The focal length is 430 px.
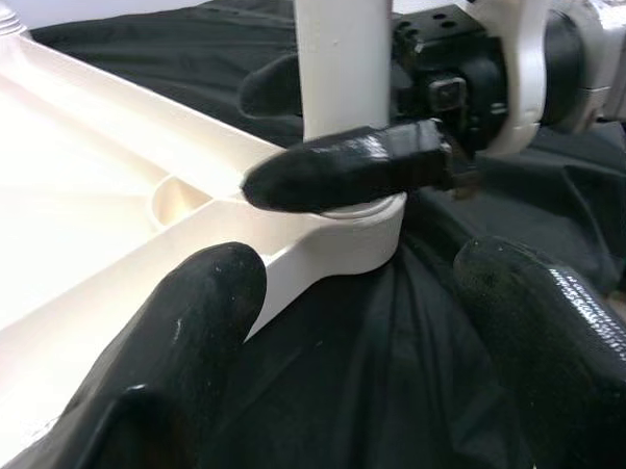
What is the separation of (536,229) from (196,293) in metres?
0.224

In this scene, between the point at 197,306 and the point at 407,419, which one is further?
the point at 407,419

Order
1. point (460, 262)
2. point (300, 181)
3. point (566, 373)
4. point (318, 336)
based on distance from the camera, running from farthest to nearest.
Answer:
point (318, 336) → point (300, 181) → point (460, 262) → point (566, 373)

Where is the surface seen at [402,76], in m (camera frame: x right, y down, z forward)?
(0.034, -0.059, 0.156)

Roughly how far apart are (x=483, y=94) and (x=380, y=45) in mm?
41

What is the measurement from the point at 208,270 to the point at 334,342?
11.4 centimetres

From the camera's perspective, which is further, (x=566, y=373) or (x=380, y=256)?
(x=380, y=256)

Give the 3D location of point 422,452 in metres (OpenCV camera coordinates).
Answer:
(0.039, 0.079, 0.148)

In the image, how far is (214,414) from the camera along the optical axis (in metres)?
0.071

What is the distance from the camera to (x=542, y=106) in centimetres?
15.1

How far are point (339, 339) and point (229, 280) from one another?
4.44 inches

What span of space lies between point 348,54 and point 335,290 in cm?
10.7

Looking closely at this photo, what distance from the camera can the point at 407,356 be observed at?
0.176 metres

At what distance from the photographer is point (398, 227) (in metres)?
0.197

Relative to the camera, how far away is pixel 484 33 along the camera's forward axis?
14.5cm

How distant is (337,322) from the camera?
0.622 feet

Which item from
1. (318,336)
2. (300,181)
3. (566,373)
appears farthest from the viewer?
(318,336)

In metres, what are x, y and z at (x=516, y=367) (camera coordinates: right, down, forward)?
(0.036, 0.024, 0.073)

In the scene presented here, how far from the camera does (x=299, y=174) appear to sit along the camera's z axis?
0.129m

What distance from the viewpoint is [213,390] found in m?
0.069

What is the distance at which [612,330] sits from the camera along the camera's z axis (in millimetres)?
60

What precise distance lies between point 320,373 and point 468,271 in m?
0.098

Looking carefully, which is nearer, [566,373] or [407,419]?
[566,373]
